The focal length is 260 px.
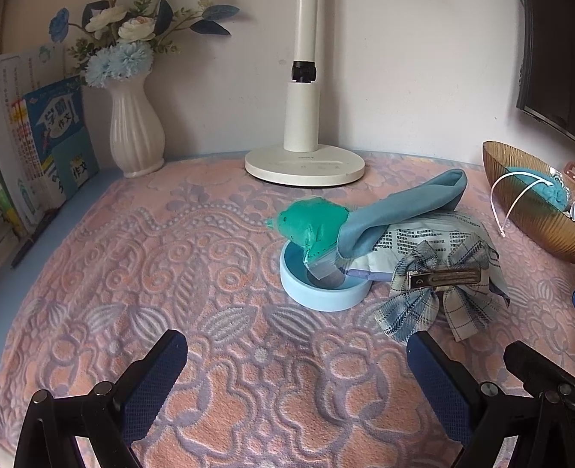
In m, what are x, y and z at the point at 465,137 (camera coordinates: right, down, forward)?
(0.344, -0.198, 0.407)

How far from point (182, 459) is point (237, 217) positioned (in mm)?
203

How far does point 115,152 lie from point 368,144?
0.415 m

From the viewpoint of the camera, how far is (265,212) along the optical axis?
0.253 meters

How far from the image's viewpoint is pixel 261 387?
0.123 m

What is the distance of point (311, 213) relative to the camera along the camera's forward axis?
0.546ft

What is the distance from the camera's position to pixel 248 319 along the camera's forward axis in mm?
158

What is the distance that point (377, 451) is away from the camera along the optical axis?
0.300ft

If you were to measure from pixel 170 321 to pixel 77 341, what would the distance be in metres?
0.078

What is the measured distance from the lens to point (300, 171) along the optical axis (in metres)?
0.286

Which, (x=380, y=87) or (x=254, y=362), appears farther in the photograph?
(x=380, y=87)

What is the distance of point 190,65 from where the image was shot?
336 millimetres

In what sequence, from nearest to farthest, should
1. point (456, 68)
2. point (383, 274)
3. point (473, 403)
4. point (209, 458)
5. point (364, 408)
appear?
point (473, 403) < point (209, 458) < point (364, 408) < point (383, 274) < point (456, 68)

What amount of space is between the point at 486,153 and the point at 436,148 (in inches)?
7.54

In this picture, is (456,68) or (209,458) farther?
(456,68)

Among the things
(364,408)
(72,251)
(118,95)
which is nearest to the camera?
(364,408)

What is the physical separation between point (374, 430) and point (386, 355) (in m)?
0.048

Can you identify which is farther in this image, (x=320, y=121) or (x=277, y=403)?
(x=320, y=121)

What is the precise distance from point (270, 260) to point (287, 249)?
0.071 ft

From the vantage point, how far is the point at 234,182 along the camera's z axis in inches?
11.84

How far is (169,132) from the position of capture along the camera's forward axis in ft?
1.312

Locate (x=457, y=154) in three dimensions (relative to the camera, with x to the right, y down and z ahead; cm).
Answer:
(33.4, -16.6, 42.9)

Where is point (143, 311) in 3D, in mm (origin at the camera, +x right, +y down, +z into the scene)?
(-100, 52, 158)
